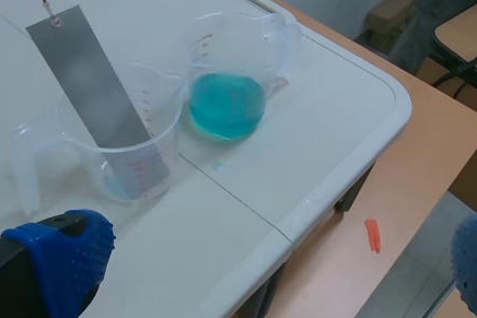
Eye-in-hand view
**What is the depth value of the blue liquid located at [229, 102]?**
Looks like 405 millimeters.

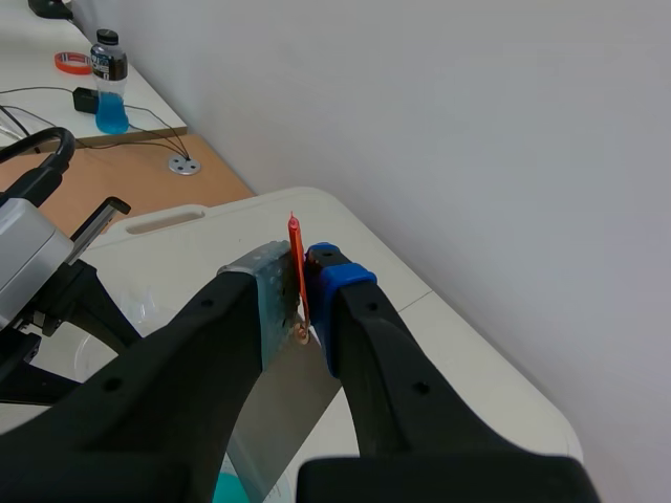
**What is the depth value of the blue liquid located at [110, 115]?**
Looks like 952 millimeters.

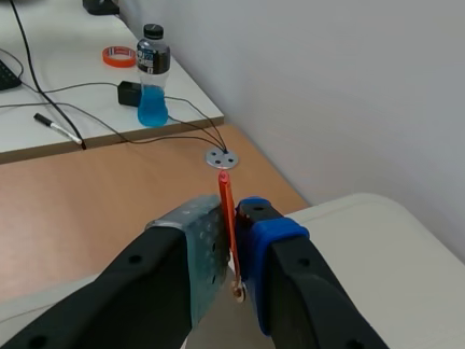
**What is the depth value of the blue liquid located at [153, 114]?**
Looks like 974 millimeters.

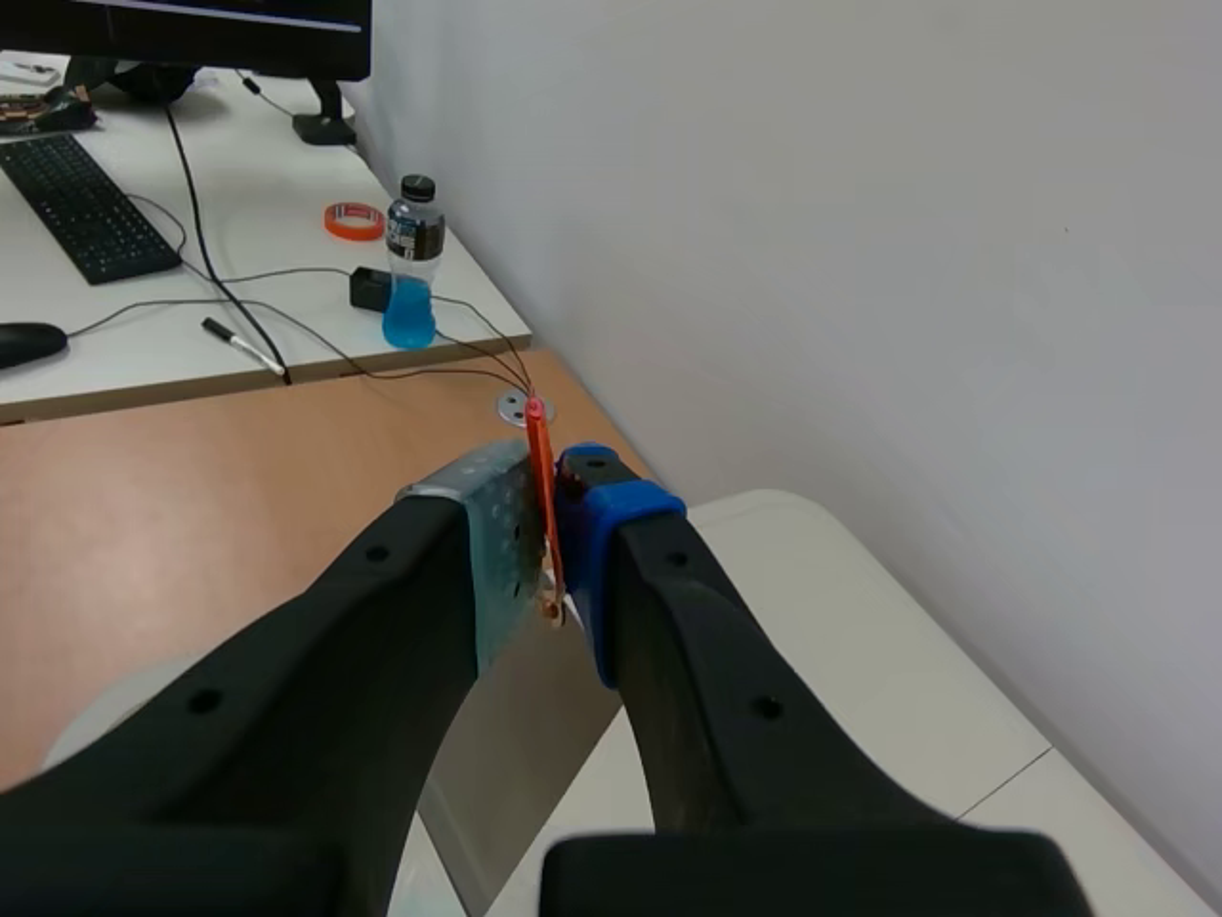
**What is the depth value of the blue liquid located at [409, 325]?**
Looks like 996 millimeters.

